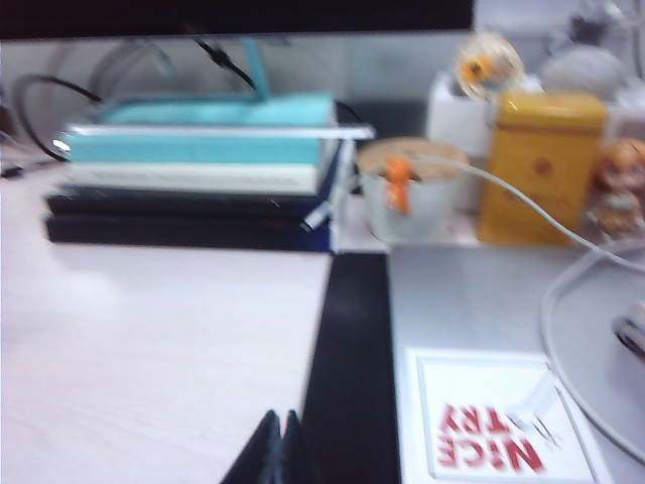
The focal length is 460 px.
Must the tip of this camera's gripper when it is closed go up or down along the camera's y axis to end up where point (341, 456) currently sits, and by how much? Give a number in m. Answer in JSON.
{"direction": "down", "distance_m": 0.080}

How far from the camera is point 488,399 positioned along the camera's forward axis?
0.26 m

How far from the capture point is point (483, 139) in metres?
0.46

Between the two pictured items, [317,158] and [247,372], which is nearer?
[247,372]

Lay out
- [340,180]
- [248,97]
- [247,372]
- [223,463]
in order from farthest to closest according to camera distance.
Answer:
[248,97], [340,180], [247,372], [223,463]

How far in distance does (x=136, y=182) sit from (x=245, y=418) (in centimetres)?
28.2

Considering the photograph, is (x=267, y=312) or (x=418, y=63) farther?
(x=418, y=63)

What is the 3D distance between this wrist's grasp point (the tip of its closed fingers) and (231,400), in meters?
0.21

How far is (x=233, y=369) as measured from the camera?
1.019 feet

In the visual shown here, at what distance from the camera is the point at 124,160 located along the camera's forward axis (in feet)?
1.49

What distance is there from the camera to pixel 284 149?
1.433 feet

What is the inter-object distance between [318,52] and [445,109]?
231 mm

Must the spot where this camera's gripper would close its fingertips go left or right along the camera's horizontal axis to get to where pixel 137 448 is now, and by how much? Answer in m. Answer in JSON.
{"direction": "left", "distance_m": 0.099}

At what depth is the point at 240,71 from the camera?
57.1cm

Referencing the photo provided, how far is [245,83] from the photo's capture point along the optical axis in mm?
580

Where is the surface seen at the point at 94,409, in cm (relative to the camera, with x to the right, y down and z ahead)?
(-14.4, 10.4, 28.4)

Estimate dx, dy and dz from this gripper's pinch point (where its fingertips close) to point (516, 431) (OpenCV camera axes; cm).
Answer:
(10.6, 6.1, 14.2)

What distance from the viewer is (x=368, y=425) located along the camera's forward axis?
0.27 m

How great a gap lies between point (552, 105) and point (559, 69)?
0.09 m

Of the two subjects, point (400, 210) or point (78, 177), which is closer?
point (400, 210)

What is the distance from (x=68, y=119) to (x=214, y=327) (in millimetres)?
510

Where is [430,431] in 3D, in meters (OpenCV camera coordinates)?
(0.053, 0.099, 0.239)

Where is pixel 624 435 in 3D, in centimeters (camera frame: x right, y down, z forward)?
(15.2, 10.0, 23.4)

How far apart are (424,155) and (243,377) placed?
0.26 meters

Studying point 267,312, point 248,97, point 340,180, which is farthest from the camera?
point 248,97

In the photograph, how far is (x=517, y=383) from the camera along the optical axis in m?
0.26

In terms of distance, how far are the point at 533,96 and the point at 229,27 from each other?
0.957 ft
